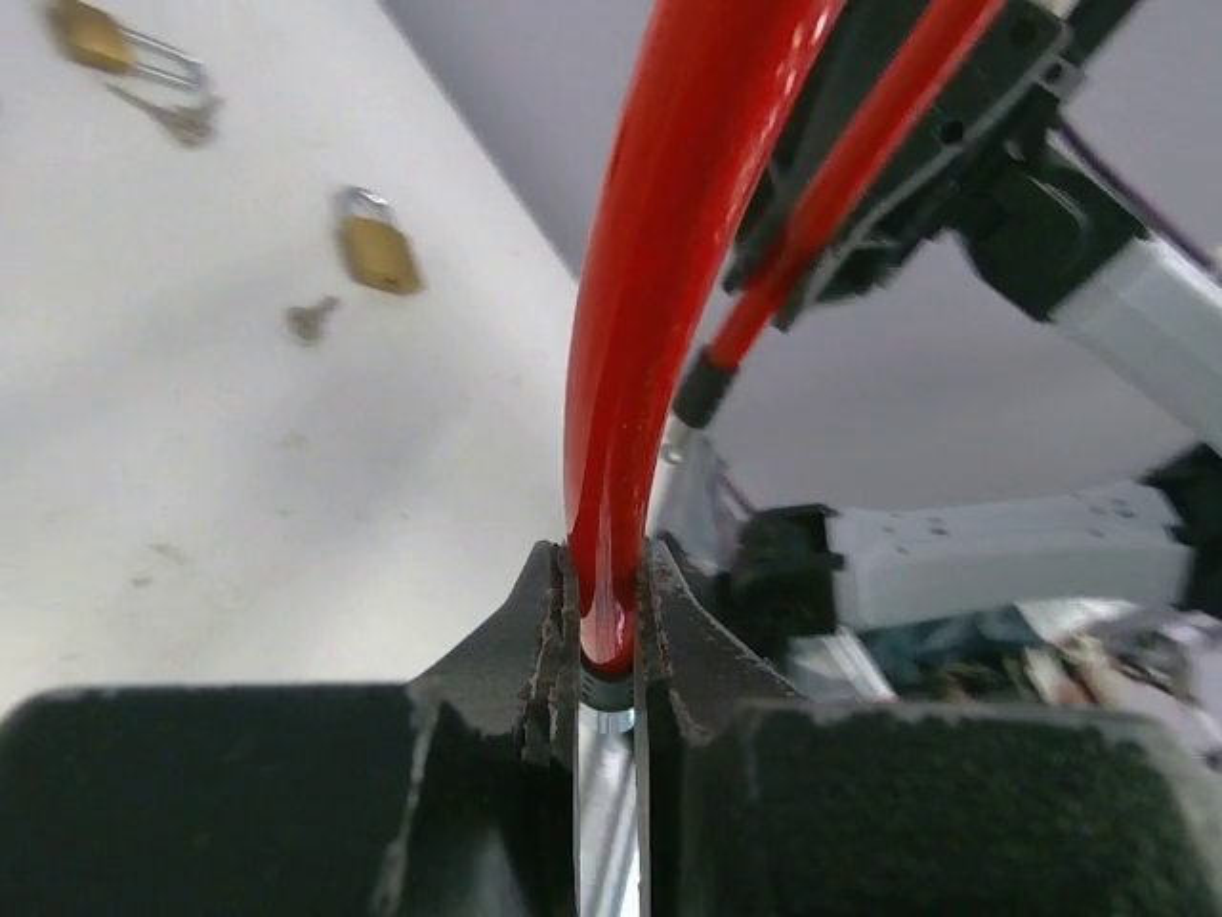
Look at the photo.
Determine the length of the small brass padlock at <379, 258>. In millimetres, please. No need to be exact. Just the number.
73
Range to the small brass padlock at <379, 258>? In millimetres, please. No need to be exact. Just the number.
452
